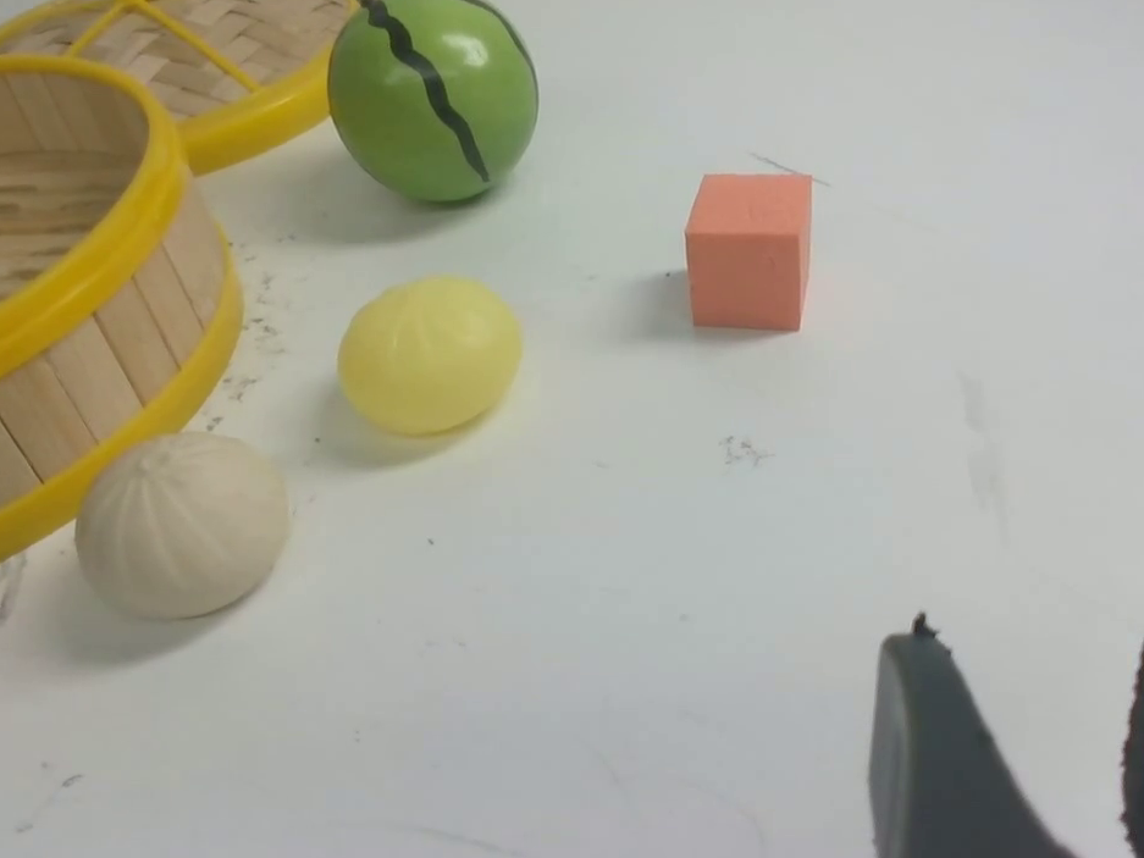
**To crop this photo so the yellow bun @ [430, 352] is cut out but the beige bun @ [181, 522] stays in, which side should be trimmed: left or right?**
right

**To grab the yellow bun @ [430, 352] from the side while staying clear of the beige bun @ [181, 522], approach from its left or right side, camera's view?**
right

